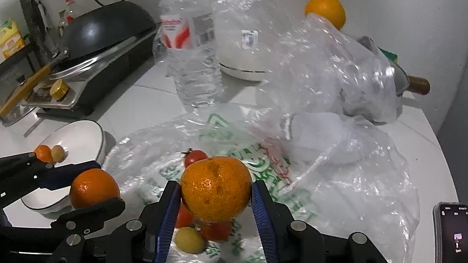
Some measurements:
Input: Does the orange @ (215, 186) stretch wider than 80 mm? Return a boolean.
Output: False
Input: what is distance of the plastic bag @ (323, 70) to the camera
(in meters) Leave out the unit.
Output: 0.173
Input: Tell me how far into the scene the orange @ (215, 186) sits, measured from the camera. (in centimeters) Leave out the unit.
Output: 10.9
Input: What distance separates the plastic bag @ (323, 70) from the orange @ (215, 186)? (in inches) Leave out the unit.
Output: 5.8
